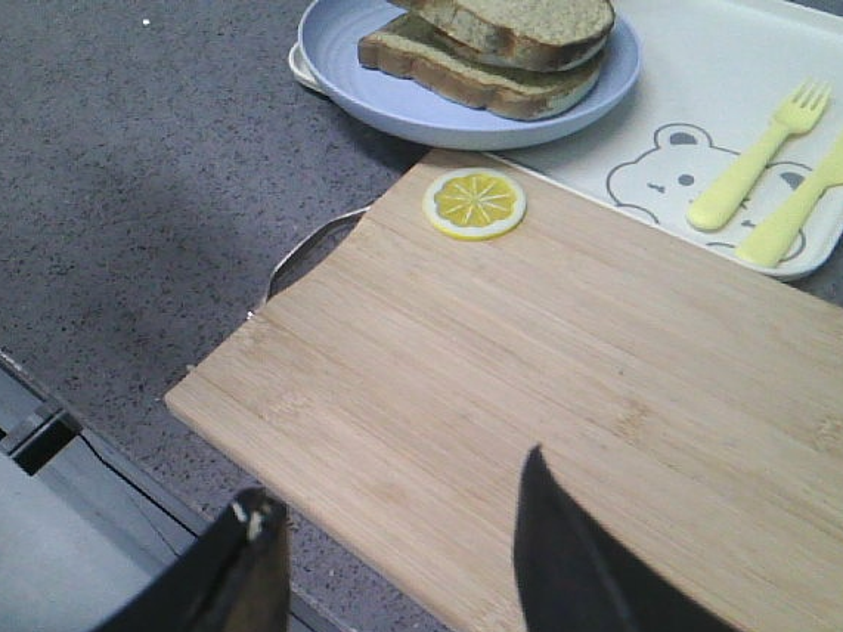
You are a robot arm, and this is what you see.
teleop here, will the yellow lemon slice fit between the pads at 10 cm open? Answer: yes
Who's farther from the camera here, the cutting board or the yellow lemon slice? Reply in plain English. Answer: My answer is the yellow lemon slice.
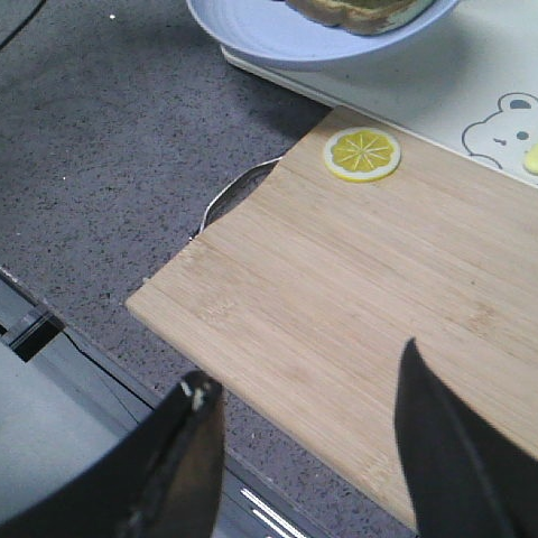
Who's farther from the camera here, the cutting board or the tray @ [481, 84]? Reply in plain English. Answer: My answer is the tray.
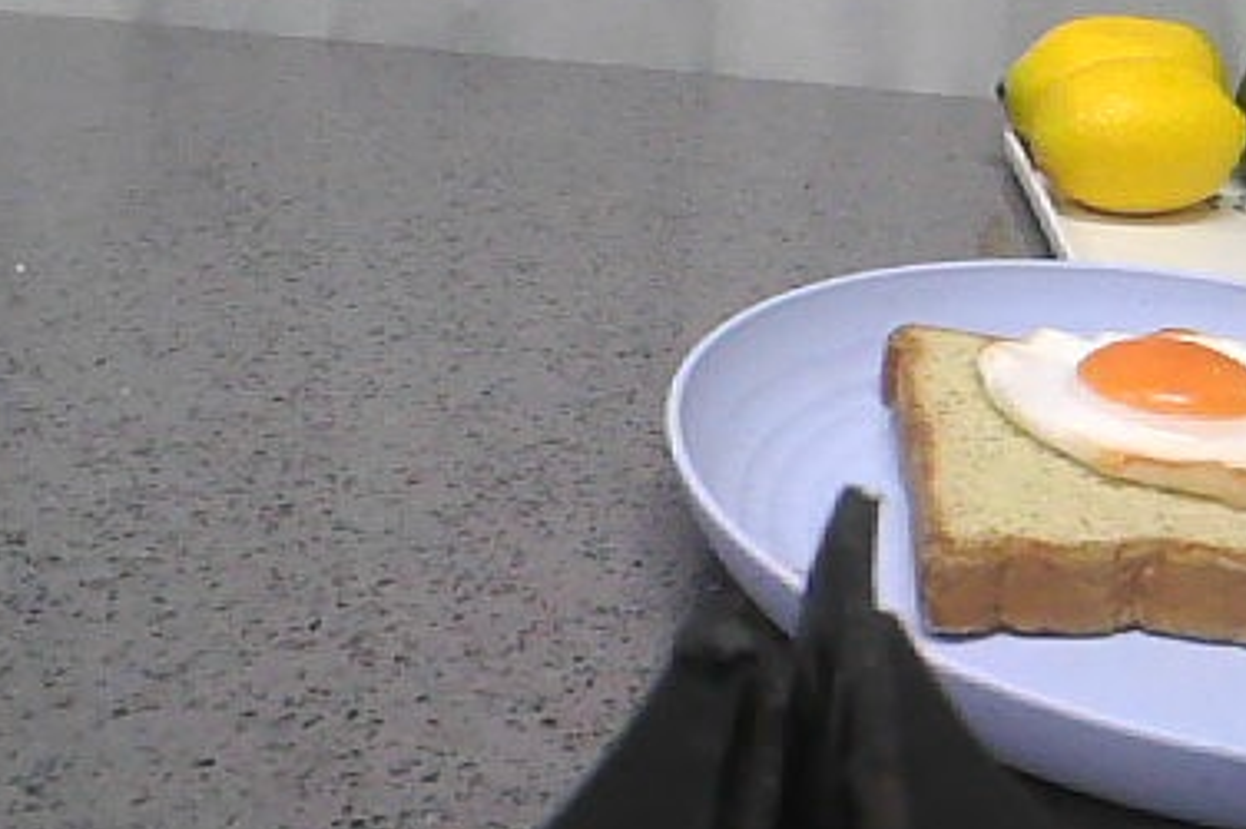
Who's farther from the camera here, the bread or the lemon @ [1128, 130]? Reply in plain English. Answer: My answer is the lemon.
